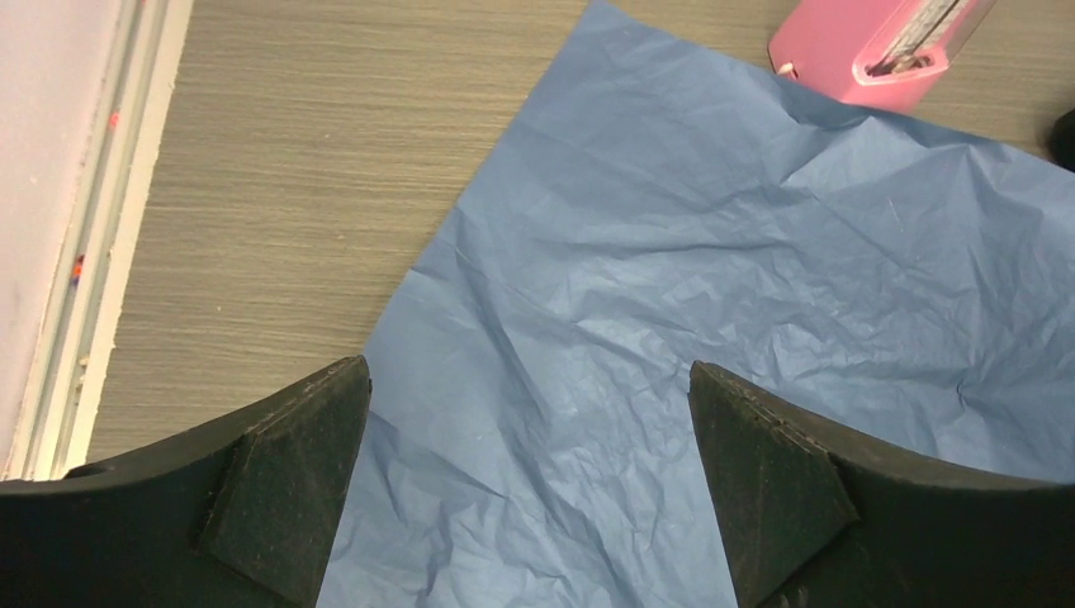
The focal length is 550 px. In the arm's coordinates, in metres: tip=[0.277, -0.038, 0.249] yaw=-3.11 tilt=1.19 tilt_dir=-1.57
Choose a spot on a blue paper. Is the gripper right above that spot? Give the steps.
Blue paper: at (767, 231)
Spot straight below the gripper: (504, 438)
Gap right in the image ~ 0.204 m
Gap up in the image ~ 0.158 m
Image right, in the arm's axes = (cos(yaw), sin(yaw)) = (cos(-3.11), sin(-3.11)) = (-1.000, -0.032)
Image up, in the arm's axes = (-sin(yaw), cos(yaw)) = (0.032, -1.000)
Move = gap right * image right + gap up * image up = 0.204 * (-1.000, -0.032) + 0.158 * (0.032, -1.000) = (-0.199, -0.165) m
Goal = tip + move = (0.277, -0.038) + (-0.199, -0.165) = (0.078, -0.203) m
Distance to move = sqrt((-0.199)**2 + (-0.165)**2) = 0.259 m
Lined up (within 0.02 m)? 0.259 >= 0.02, so no
